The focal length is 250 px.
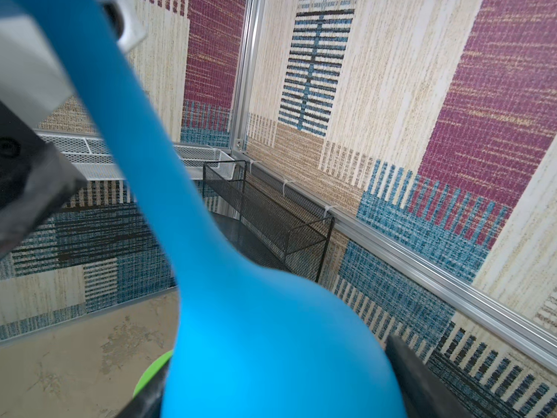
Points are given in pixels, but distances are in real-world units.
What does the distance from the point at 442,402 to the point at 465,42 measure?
0.429m

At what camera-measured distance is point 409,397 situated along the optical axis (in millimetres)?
76

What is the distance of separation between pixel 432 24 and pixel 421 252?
1.071 feet

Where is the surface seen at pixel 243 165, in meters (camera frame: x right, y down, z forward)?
(-0.092, -0.111, 0.693)

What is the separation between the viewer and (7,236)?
11.2cm

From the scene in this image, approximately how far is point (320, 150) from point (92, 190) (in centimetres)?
51.7

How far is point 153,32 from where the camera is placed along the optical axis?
21.51 inches

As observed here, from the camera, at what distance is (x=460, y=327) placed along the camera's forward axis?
0.383 metres

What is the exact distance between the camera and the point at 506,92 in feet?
0.998

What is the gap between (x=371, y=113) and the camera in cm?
44.4

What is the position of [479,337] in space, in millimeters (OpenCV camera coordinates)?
(309, 184, 365)

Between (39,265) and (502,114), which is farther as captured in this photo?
(39,265)

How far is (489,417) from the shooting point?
14.42 inches

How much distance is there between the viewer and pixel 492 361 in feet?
1.167

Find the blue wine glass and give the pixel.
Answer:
[268, 358]

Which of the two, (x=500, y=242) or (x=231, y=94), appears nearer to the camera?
(x=500, y=242)

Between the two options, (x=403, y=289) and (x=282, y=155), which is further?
(x=282, y=155)
